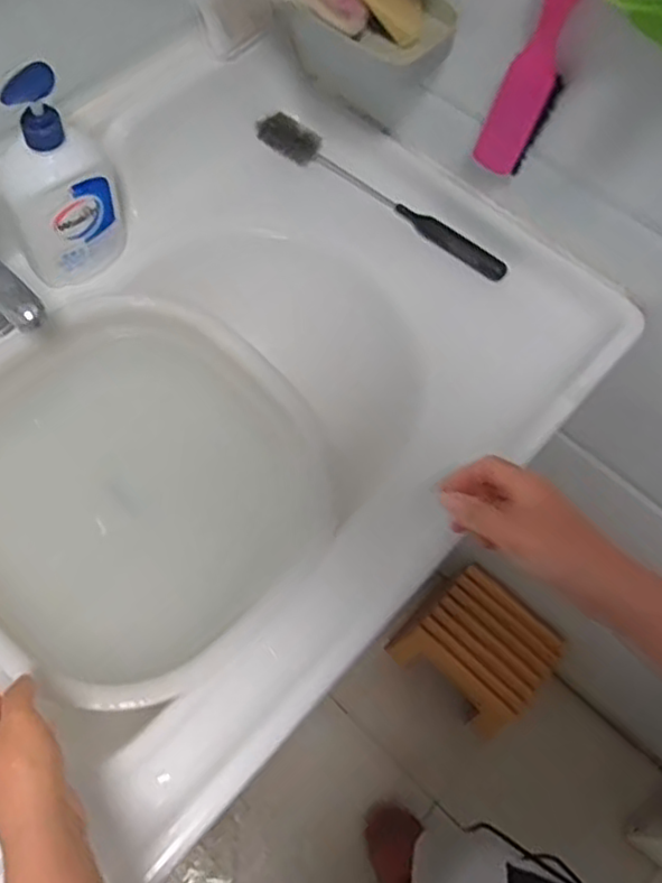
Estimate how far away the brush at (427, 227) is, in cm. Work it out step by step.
Edge pixels: (261, 120), (501, 280)
Actual size across the view: about 28.7 cm
Apparent size = sqrt((501 - 261)^2 + (280 - 120)^2) = 288 px
Focal length: about 740 px
Depth = focal length * actual size / apparent size = 740 * 28.7 / 288 = 73.7 cm
